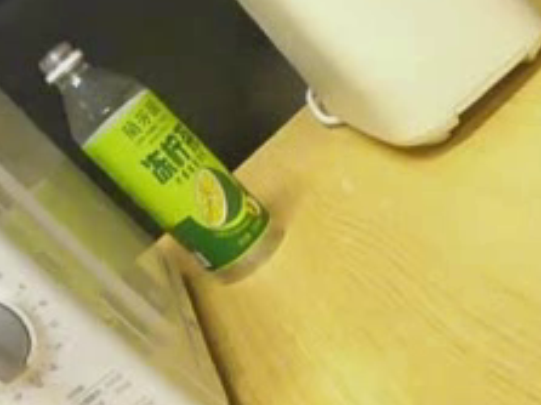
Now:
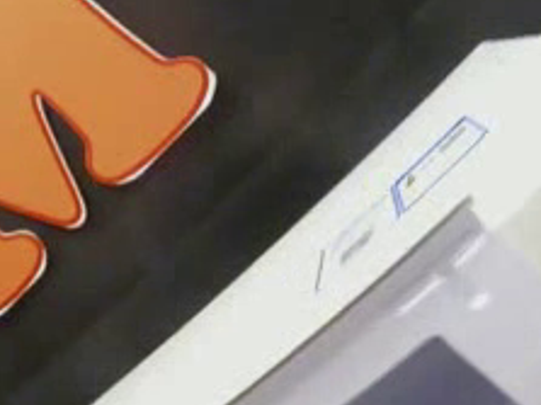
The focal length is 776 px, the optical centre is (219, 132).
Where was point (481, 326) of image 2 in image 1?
out of view
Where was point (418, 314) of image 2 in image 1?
out of view
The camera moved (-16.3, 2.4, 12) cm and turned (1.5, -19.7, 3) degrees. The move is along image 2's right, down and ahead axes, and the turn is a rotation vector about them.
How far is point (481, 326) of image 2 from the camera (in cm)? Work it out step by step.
In image 1: out of view, so can't triangulate
Depth by eye ~ 22.8 cm
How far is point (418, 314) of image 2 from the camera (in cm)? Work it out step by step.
In image 1: out of view, so can't triangulate
Depth by eye ~ 23.2 cm
